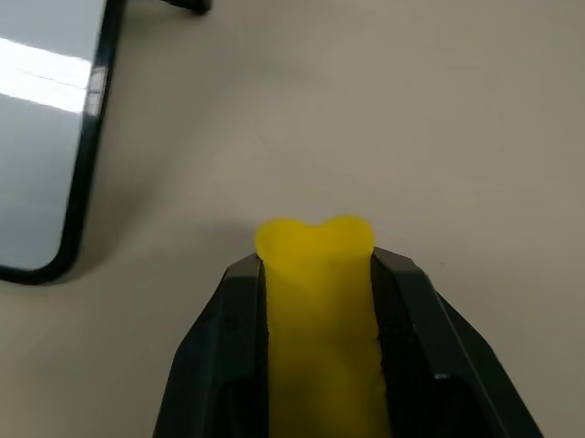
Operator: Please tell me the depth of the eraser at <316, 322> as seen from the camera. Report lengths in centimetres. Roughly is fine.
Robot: 8
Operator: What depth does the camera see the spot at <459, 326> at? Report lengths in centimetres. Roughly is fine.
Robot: 7
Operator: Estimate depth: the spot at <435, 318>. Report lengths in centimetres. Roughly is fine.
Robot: 7
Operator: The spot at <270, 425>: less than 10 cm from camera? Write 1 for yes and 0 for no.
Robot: 1
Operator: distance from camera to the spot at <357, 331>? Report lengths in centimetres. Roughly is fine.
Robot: 8
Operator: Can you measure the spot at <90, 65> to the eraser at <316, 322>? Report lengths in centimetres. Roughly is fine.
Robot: 8
